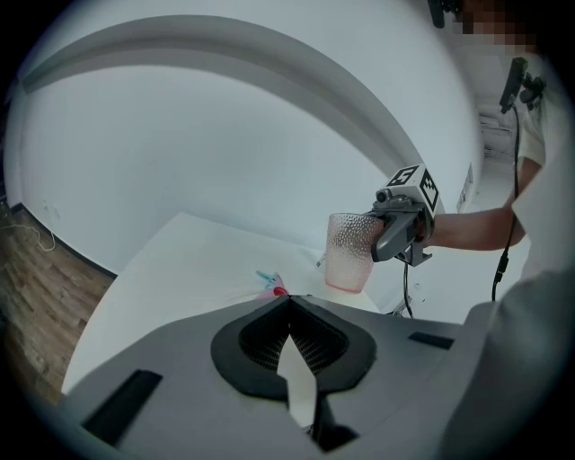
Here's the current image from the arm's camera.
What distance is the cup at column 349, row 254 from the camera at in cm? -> 15.0 centimeters
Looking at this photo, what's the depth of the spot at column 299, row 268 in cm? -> 50.4 centimeters
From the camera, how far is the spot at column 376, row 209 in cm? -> 21.1 centimeters
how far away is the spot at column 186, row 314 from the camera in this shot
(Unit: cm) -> 19.1 centimeters
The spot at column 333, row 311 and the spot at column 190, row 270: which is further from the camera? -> the spot at column 190, row 270
